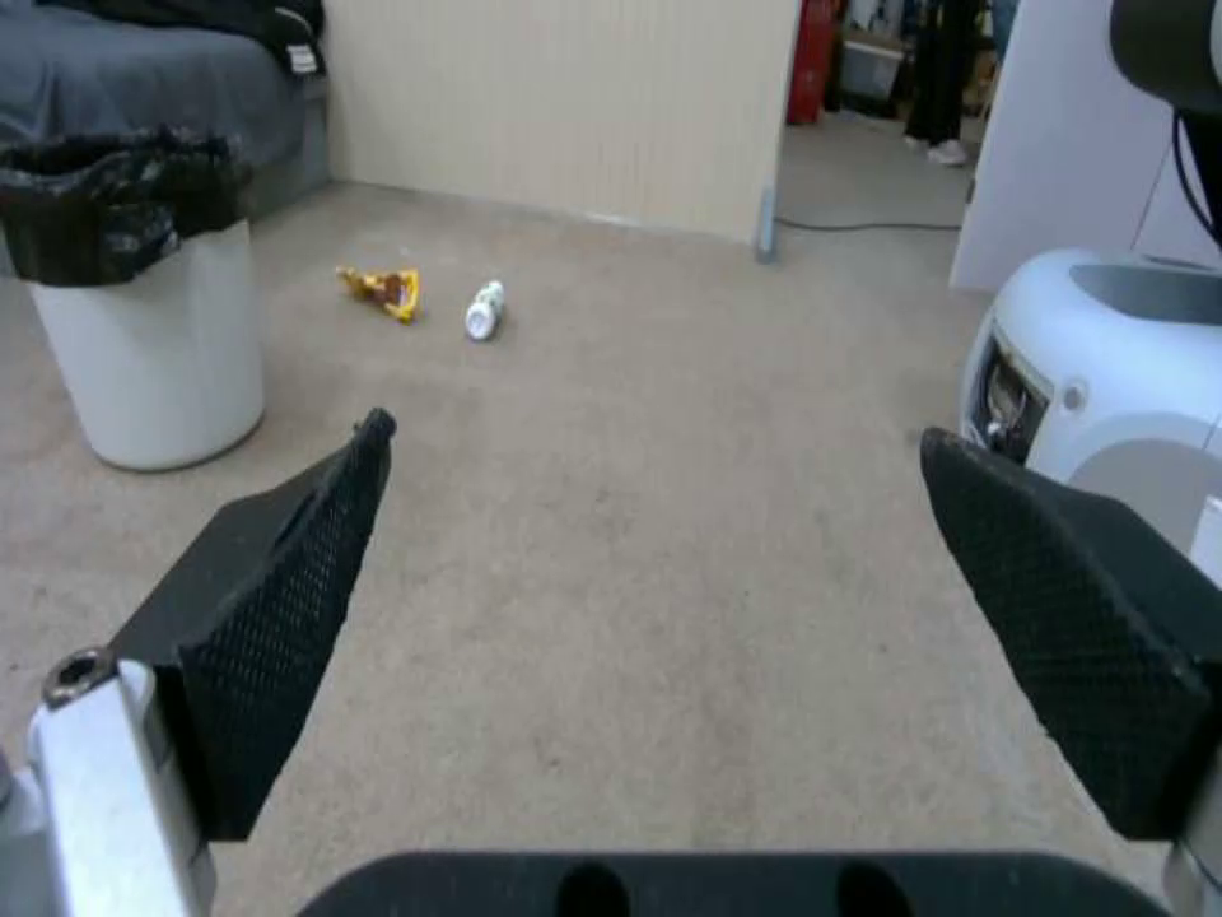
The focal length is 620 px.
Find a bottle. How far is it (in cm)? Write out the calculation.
Position in the image: (485, 310)
Endpoints: (471, 339), (500, 282)
Size in the image = √((500 − 471)² + (339 − 282)²) = 64 px
Physical size ≈ 11.3 cm
Distance = focal length × physical size ÷ size in the image = 620 × 11.3 ÷ 64 = 109.5 cm
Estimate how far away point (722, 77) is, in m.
1.491
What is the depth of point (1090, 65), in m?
1.287
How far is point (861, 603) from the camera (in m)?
0.649
